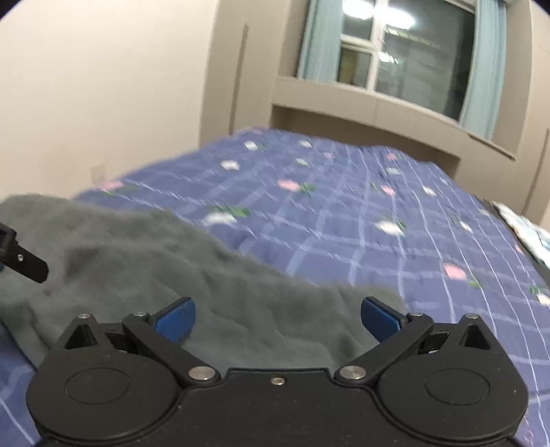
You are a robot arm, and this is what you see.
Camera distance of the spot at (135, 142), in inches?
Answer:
approx. 48in
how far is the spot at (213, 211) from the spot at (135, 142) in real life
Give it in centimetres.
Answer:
approx. 120cm
